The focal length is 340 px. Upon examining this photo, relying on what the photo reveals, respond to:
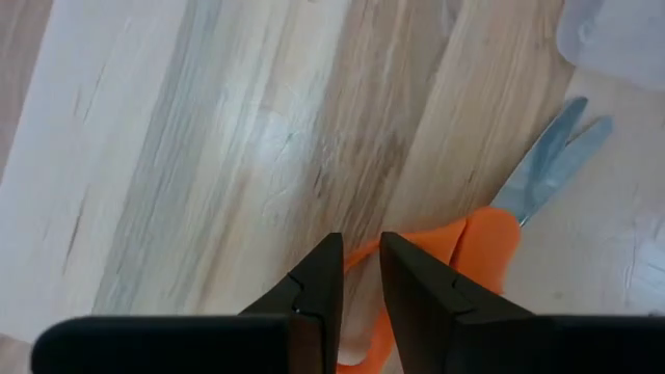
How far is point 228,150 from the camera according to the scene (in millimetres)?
113

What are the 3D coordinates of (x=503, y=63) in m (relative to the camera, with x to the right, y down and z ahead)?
(0.055, -0.041, 0.109)

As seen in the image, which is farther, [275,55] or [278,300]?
[275,55]

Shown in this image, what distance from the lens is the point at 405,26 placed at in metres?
0.11

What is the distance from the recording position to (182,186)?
4.50 inches

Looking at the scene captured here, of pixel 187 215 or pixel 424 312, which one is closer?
pixel 424 312

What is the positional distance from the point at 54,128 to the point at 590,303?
19.3cm

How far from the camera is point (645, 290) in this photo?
11.4 centimetres

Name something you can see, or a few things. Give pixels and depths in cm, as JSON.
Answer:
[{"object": "orange-handled scissors", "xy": [483, 234], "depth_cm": 10.9}]

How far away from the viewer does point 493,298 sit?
0.06 metres

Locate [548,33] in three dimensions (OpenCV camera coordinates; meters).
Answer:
(0.069, -0.051, 0.108)

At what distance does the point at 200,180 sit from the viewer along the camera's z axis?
11.4cm

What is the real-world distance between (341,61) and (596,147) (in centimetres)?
8.9

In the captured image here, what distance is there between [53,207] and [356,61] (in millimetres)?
115

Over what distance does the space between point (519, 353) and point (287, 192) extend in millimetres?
85

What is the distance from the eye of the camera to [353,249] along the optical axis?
0.12 m

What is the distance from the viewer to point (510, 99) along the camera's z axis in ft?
0.36
